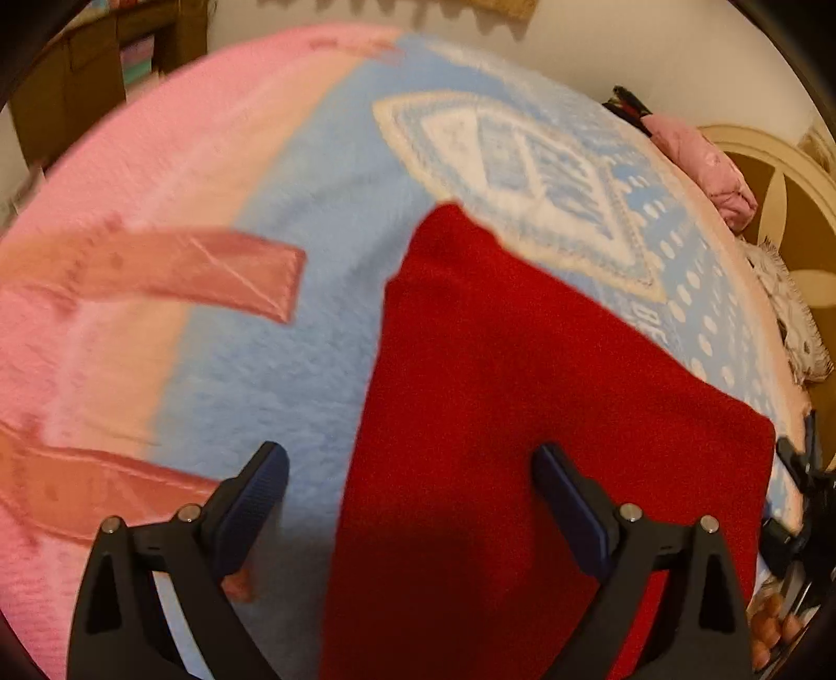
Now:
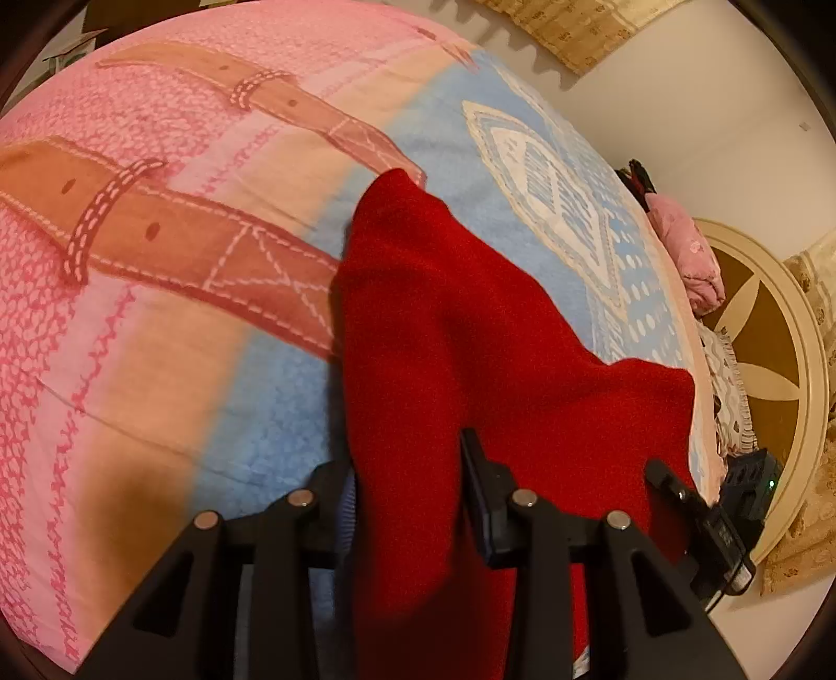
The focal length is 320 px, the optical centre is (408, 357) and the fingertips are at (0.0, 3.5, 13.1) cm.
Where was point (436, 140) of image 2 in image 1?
[325, 187]
